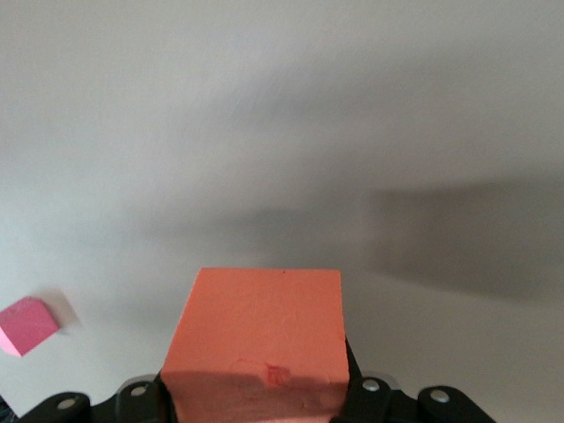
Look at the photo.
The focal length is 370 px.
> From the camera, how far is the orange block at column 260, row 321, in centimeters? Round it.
13 centimeters
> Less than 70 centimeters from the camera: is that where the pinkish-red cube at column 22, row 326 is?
yep
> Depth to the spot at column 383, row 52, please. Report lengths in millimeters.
193 millimeters
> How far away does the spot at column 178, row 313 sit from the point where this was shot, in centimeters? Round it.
40 centimeters
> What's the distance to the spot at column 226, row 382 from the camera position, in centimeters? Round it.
12 centimeters
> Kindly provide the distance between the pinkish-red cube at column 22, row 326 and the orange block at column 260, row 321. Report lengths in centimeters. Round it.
57 centimeters
